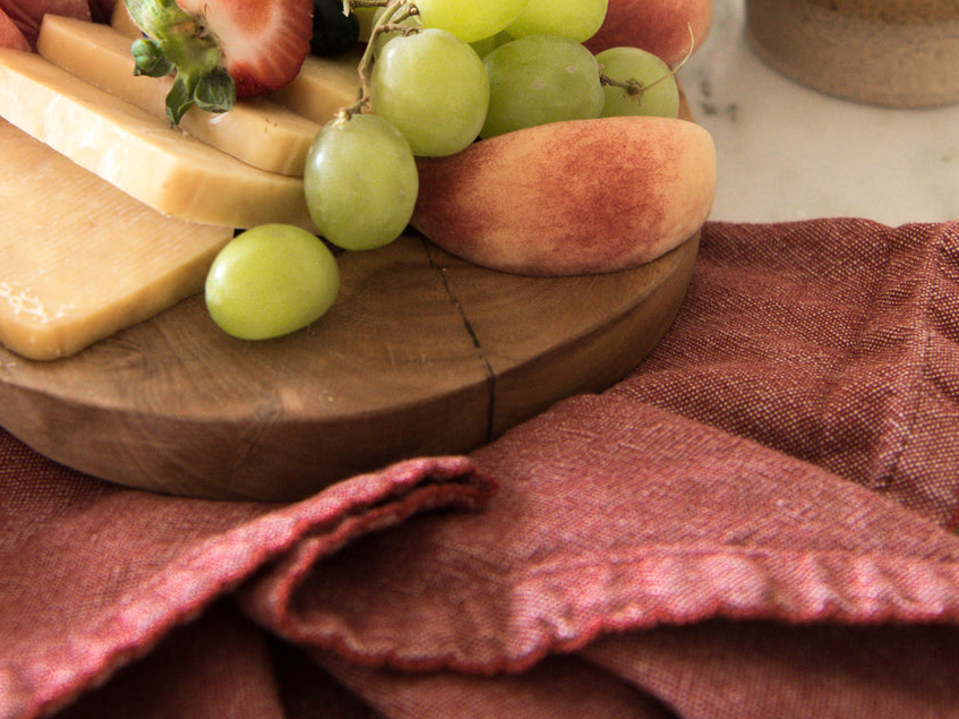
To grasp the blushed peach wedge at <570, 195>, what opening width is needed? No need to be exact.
1 inch
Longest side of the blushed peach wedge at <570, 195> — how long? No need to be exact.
2 inches
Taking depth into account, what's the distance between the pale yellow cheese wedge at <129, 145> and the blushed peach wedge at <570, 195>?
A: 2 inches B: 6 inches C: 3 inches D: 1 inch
C
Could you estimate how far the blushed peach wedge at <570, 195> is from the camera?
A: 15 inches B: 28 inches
A
